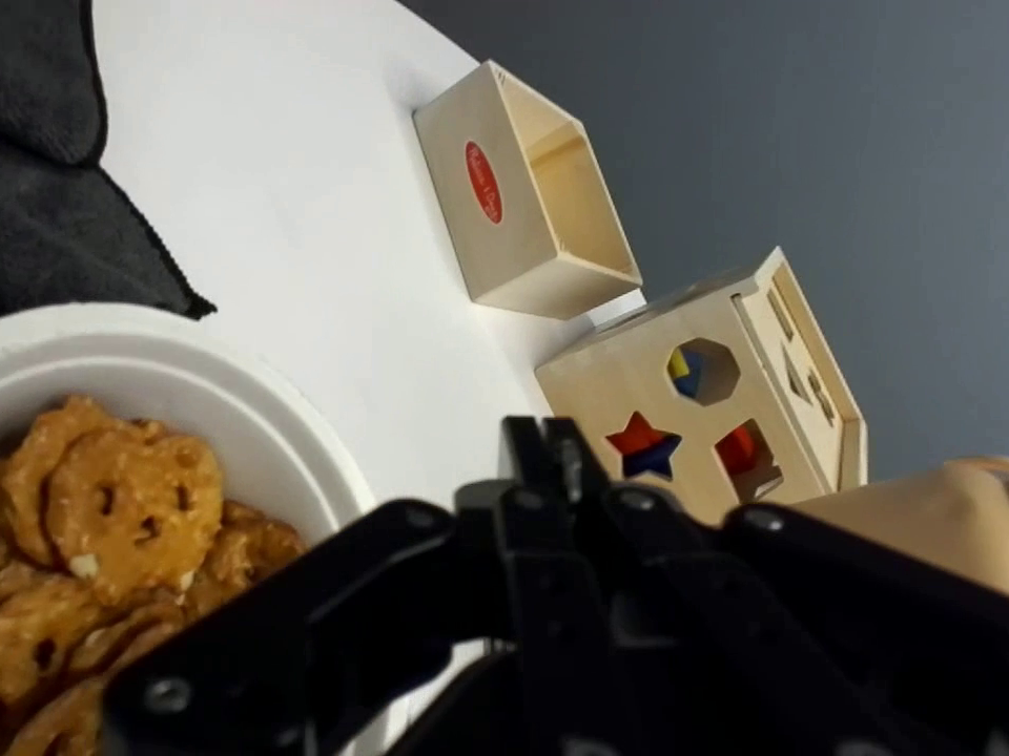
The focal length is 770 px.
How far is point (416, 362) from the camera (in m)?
0.394
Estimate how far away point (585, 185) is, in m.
0.552
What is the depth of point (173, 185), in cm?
30.7
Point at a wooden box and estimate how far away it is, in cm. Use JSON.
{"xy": [531, 216], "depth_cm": 43.7}
